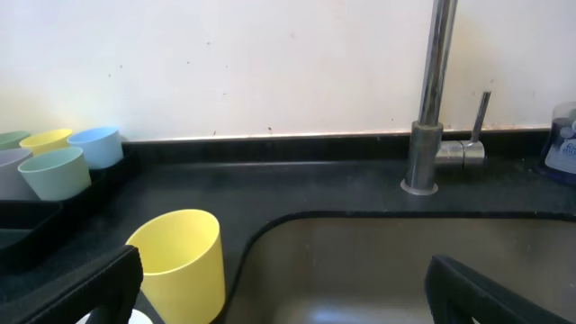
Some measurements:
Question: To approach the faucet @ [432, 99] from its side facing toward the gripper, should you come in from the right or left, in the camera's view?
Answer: left

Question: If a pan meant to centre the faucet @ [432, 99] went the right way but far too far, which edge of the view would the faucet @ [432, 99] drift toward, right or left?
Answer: left

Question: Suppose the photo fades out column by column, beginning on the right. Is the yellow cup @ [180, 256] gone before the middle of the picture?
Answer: no

